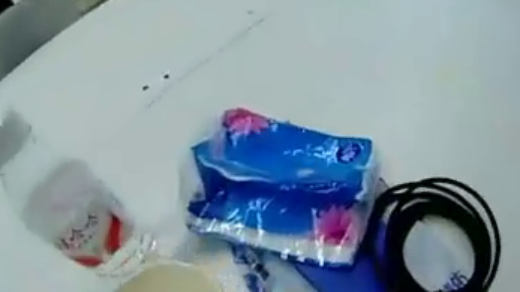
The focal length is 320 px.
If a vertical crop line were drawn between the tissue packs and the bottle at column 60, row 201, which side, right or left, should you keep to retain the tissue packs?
Right.
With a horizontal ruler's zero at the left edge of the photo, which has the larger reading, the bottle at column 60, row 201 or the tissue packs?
The tissue packs.
